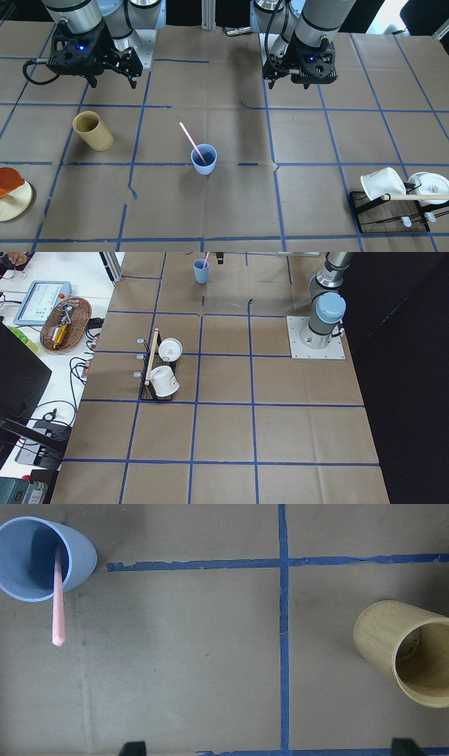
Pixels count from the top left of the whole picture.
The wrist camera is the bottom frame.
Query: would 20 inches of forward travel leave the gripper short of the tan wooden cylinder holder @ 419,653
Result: No
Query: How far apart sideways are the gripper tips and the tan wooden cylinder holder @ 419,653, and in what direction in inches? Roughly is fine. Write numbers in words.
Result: Right eight inches
